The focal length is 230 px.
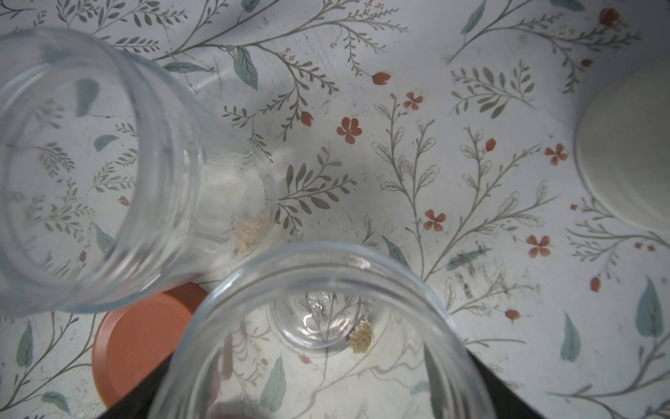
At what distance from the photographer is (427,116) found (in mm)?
157

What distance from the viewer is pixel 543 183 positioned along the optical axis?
0.147 m

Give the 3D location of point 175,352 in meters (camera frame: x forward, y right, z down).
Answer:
(0.078, -0.050, 0.046)

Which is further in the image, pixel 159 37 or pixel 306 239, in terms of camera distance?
pixel 159 37

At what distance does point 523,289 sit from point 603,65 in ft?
0.461

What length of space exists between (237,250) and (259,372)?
0.077m

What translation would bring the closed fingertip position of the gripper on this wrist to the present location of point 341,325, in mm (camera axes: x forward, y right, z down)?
(58, 10, 22)

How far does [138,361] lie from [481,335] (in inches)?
8.65

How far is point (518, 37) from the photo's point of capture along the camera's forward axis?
0.505 ft

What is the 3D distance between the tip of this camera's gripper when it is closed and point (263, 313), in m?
0.079

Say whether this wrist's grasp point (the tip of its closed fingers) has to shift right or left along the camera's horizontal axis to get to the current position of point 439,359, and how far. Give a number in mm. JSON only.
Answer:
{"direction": "right", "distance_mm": 42}

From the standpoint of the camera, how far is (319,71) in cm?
16.7

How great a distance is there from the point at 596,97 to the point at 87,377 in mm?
389

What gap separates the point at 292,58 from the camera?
17.0 centimetres

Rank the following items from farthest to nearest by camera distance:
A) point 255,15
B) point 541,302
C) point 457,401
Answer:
point 255,15, point 541,302, point 457,401

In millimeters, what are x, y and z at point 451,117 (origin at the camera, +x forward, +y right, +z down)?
(155, 84, -54)

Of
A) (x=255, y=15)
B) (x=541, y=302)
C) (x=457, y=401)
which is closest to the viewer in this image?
(x=457, y=401)

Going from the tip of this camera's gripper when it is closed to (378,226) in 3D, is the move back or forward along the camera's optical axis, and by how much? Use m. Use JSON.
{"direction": "forward", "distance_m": 0.061}

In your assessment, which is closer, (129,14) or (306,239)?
(306,239)

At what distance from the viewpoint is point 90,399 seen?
0.560ft

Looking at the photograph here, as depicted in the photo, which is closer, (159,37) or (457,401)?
(457,401)

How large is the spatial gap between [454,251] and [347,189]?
7.9cm

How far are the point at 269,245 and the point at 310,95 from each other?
103mm

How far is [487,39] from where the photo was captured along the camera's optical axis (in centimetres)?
15.6

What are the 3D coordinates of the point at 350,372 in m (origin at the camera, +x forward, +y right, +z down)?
(0.151, 0.016, 0.100)

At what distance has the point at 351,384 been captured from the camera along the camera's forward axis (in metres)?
0.151

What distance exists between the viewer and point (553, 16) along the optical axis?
0.152 m
